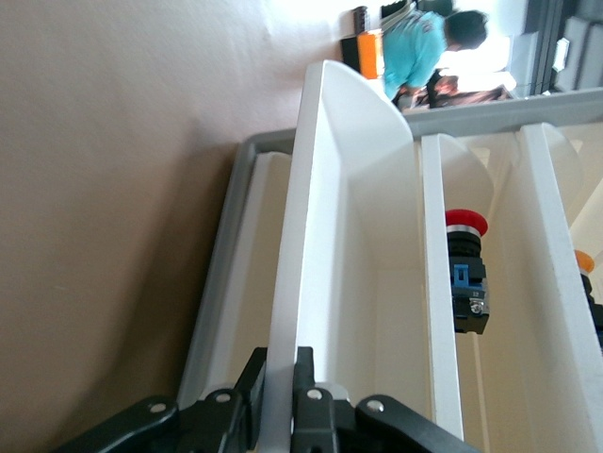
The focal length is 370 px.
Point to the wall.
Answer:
(311, 237)

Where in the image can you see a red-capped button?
[466,269]

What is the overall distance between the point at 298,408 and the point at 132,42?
196 millimetres

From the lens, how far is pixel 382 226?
0.31 meters

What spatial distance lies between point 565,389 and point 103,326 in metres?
0.23

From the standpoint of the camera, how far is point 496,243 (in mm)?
276

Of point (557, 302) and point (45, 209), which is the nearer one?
point (45, 209)

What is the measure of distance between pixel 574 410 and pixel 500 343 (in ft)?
0.29

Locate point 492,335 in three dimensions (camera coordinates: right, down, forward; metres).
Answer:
(0.140, 0.078, 0.270)

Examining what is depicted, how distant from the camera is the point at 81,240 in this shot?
6.43 inches

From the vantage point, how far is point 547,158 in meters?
0.23

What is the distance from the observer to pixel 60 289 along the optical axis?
0.15m

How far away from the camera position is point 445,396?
0.591 ft

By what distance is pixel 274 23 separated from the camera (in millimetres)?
376

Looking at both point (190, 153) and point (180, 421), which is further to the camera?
point (190, 153)

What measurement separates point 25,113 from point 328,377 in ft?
0.65

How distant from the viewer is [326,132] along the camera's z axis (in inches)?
9.86

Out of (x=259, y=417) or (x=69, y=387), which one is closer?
(x=259, y=417)

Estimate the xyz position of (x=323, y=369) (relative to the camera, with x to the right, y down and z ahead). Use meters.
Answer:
(0.011, 0.082, 0.216)
